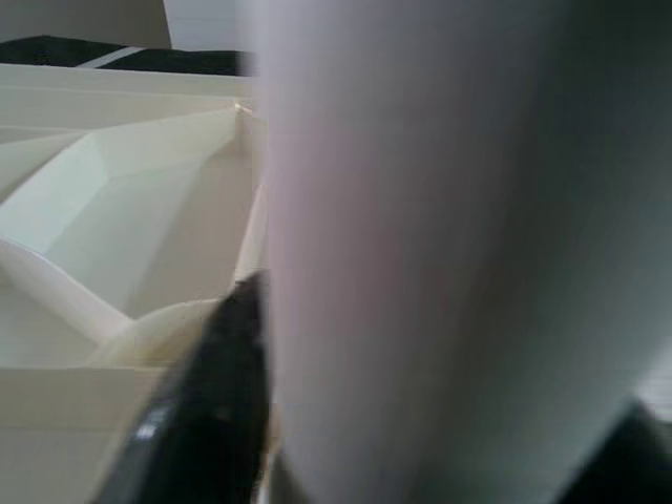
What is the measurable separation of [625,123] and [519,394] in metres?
0.041

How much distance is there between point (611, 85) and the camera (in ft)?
0.147

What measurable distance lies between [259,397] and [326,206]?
0.033 metres

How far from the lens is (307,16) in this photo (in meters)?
0.056

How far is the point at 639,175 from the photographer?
1.97 inches

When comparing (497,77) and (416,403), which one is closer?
(497,77)

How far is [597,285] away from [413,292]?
0.084 ft

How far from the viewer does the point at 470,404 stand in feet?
0.212

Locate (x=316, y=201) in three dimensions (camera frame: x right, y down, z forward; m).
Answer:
(-0.003, -0.007, 0.065)

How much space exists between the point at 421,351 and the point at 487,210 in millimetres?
23

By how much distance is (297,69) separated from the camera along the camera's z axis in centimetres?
6.1

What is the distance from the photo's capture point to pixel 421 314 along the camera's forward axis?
0.059 metres

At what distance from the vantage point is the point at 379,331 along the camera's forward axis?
0.063 meters

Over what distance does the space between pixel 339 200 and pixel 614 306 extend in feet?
0.143

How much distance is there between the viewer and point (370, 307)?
2.46 inches

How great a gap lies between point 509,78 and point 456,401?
0.046 m

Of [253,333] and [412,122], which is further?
[253,333]

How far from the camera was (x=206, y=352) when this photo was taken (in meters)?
0.067

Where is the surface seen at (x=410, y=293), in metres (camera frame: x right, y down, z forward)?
(0.010, 0.007, 0.059)

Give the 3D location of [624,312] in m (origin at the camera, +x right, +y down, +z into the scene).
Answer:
(0.044, 0.010, 0.064)
